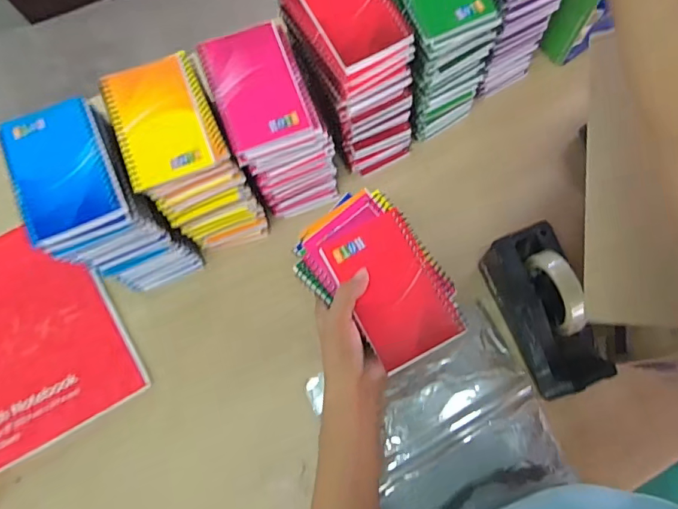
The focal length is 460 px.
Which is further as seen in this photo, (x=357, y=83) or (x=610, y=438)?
(x=610, y=438)

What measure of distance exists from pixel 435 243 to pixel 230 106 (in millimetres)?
386

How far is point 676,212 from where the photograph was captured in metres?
0.28

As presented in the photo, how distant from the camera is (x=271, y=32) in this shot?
0.54m

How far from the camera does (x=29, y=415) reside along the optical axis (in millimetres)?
633

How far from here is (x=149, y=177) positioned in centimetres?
50.0

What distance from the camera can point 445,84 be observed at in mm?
609

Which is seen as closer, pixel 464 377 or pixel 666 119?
pixel 666 119

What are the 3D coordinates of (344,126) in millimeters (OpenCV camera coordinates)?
(11, -154, 578)

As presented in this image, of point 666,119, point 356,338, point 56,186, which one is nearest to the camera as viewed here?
point 666,119

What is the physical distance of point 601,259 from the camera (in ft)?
1.16

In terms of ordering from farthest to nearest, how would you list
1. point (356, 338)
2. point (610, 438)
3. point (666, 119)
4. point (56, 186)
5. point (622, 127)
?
1. point (610, 438)
2. point (56, 186)
3. point (356, 338)
4. point (622, 127)
5. point (666, 119)

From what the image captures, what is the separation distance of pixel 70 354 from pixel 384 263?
0.47m

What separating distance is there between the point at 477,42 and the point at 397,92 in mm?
109

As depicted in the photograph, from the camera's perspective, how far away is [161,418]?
644mm

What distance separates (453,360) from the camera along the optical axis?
60.5 cm

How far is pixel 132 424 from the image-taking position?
25.39 inches

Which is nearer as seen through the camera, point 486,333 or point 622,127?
point 622,127

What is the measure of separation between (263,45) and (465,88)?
28.4 centimetres

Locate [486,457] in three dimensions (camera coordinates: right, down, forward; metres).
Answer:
(0.202, 0.276, 0.587)

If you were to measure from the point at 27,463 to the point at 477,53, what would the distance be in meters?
0.78

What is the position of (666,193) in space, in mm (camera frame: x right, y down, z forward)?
(223, -41, 293)

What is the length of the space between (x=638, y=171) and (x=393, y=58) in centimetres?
29.8
